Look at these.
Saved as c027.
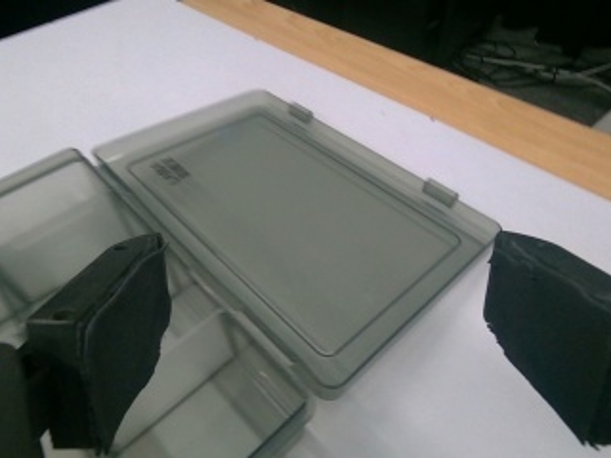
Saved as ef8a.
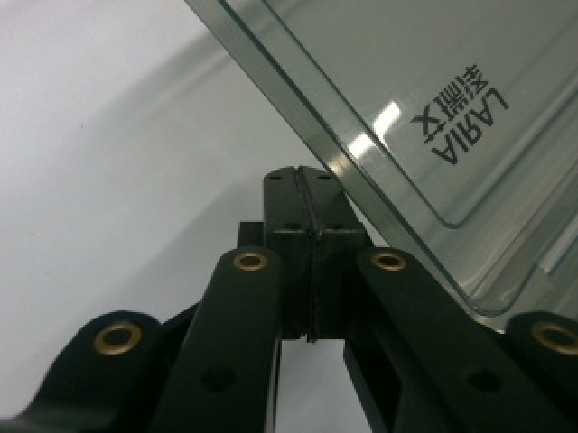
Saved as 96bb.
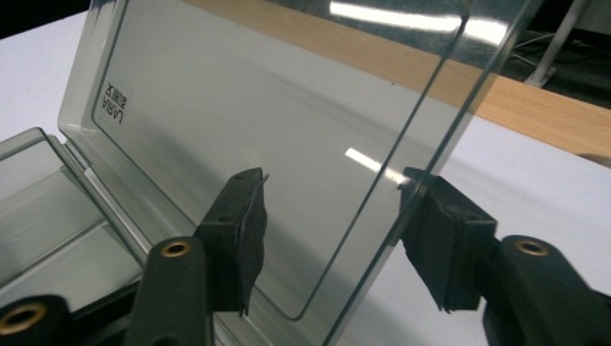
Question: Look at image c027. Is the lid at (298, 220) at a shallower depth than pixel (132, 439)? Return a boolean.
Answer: false

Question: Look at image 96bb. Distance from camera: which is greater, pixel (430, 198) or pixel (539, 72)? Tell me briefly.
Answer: I'd go with pixel (539, 72).

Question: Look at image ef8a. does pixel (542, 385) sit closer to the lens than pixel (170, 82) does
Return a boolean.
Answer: true

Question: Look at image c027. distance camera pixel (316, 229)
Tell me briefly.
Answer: Roughly 24.0 cm from the viewpoint.

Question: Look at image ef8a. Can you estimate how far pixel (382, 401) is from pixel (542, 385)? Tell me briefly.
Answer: Straight line: 2.5 cm.

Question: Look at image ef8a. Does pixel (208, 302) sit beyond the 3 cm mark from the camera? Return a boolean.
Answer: true

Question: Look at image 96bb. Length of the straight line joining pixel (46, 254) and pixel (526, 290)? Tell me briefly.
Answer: ~20.8 cm

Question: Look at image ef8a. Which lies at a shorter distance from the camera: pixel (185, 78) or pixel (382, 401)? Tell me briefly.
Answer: Pixel (382, 401) is in front.

